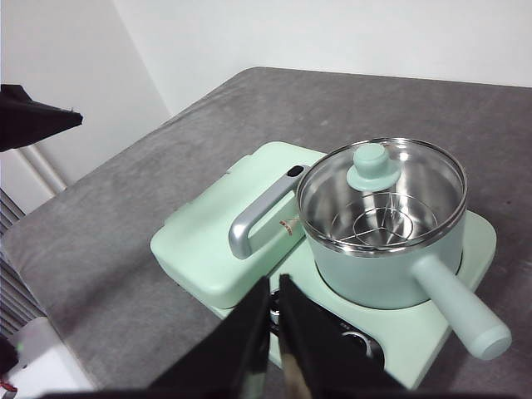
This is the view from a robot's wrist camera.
Which direction of camera yaw, left or right, would bring the pot handle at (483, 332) closer to the middle of the image?
right
Advising a photographer using on-camera flash on two matching objects: which risks being overexposed, the lid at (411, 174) or the pot handle?
the pot handle
Would the test x < width / 2 evaluate to true for the lid?
no
In the camera's view, which direction should the gripper travel to reach the lid, left or right?
right
